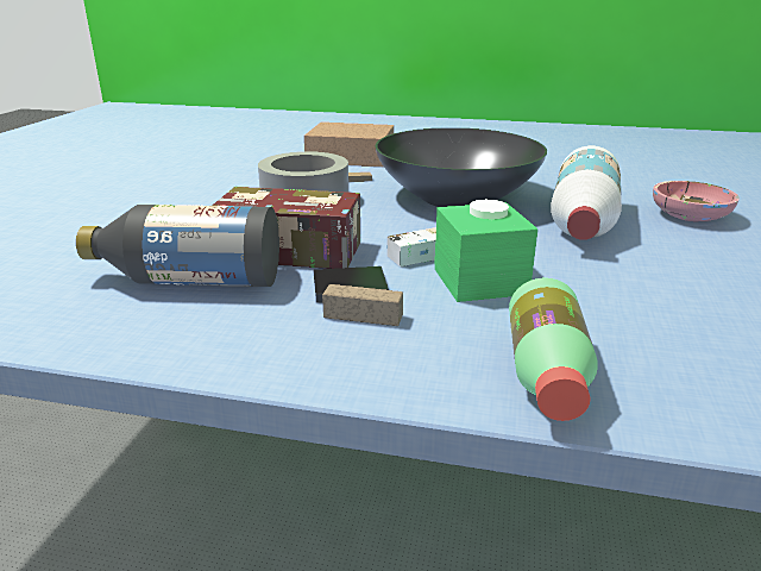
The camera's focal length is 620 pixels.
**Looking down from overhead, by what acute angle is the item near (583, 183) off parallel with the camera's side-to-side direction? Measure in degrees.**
71 degrees

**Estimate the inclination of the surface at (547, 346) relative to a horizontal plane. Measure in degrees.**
37 degrees

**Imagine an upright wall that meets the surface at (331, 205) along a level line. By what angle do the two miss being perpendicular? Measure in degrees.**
0 degrees

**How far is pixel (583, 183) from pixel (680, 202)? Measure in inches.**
5 inches

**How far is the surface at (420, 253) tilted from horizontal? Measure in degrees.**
90 degrees

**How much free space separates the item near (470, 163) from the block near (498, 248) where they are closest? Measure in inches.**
4 inches

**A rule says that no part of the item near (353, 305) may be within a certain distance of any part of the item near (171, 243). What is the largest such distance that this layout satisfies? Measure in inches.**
2 inches

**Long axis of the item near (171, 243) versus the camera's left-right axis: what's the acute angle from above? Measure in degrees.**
3 degrees

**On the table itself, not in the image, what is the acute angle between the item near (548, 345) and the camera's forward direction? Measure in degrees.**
7 degrees

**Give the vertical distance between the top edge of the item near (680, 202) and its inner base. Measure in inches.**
1 inch

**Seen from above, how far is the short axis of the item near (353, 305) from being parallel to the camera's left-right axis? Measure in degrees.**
78 degrees

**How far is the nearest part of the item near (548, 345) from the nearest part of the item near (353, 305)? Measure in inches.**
3 inches

